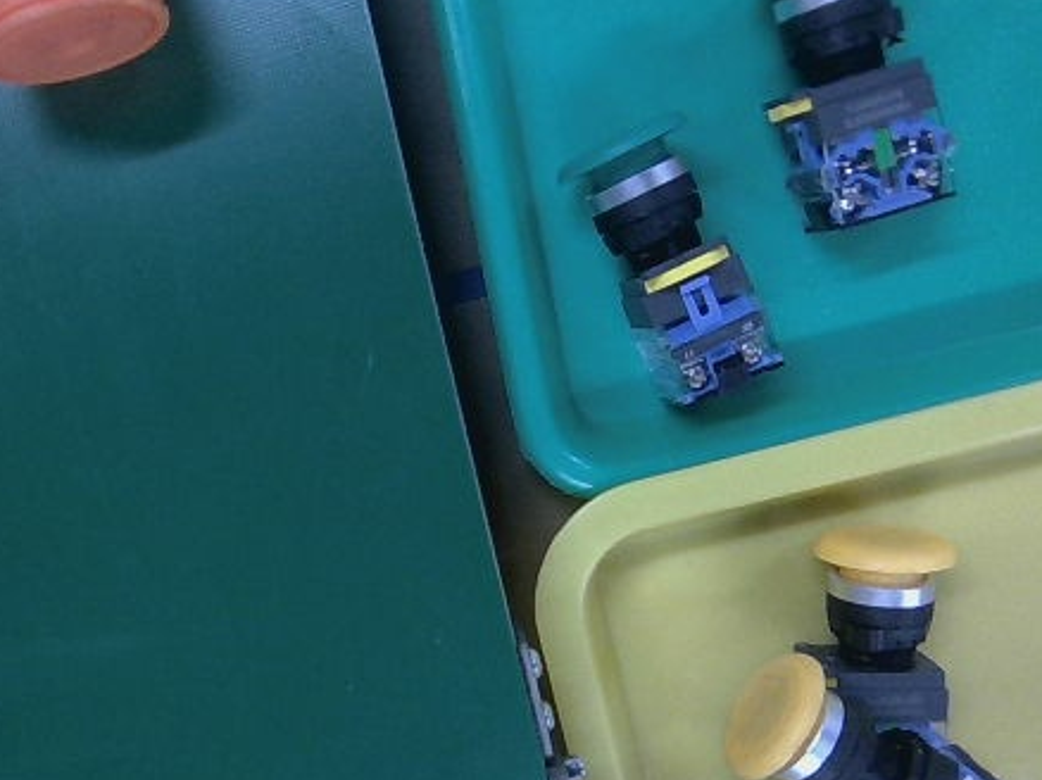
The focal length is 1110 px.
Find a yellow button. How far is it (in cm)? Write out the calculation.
Position in the image: (779, 712)
Endpoints: (736, 774), (817, 662)
Apparent span = √((817 − 736)² + (774 − 662)²) = 138 px
Real span ≈ 3.8 cm
Distance from the camera = focal length × real span / apparent span = 1110 × 3.8 / 138 = 30.6 cm
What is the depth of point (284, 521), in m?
0.28
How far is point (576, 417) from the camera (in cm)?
33.7
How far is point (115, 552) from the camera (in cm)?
28.3
